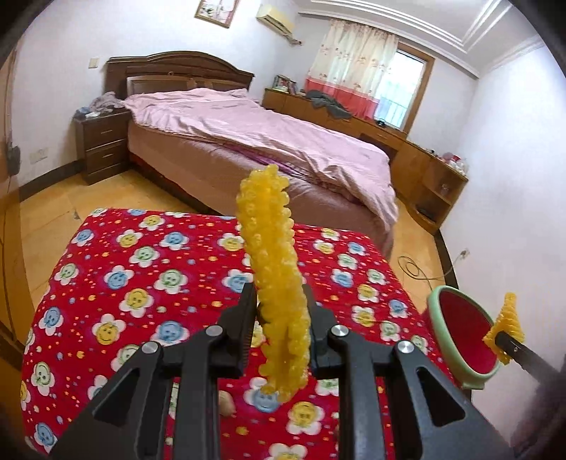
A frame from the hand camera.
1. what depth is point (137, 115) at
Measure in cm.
116.3 centimetres
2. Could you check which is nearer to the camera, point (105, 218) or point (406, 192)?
Point (105, 218)
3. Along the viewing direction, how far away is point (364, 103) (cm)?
270.3 centimetres
